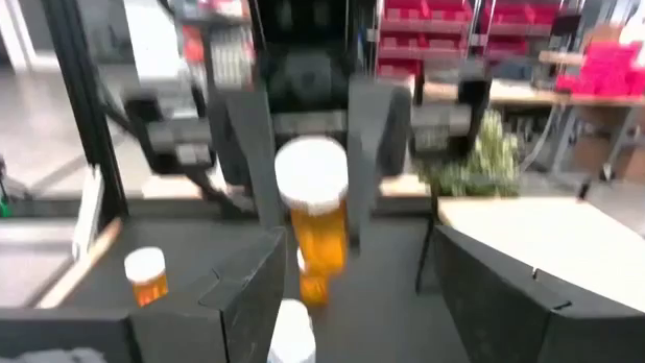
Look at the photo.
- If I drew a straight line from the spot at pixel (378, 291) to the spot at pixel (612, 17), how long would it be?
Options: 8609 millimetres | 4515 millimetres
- 4515 millimetres
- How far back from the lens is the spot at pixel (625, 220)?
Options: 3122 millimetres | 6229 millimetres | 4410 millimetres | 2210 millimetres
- 2210 millimetres
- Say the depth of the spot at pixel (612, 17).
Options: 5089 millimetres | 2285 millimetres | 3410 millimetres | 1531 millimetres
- 3410 millimetres
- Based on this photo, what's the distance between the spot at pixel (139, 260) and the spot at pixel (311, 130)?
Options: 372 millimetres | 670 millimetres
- 372 millimetres
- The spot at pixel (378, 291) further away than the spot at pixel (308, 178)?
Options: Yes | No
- Yes
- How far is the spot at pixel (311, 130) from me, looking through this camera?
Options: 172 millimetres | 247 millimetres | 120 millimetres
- 172 millimetres
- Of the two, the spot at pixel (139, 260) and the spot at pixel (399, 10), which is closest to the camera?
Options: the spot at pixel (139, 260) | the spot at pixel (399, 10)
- the spot at pixel (139, 260)
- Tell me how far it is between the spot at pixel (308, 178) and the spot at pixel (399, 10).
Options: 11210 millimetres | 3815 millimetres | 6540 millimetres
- 3815 millimetres
